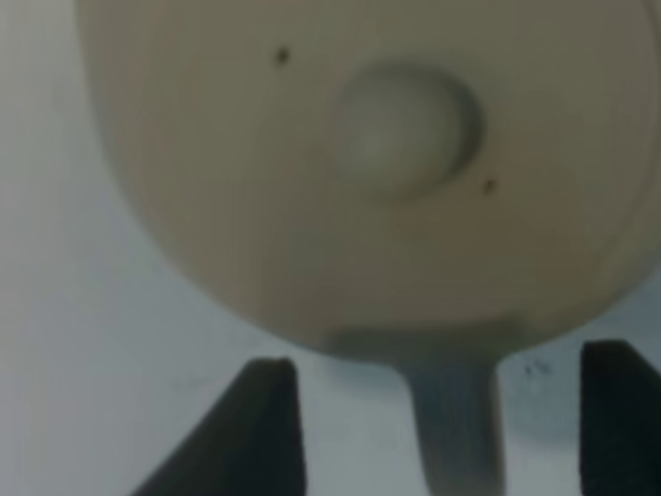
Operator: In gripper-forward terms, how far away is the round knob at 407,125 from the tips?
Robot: 0.7 inches
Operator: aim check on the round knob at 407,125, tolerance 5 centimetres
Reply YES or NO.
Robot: YES
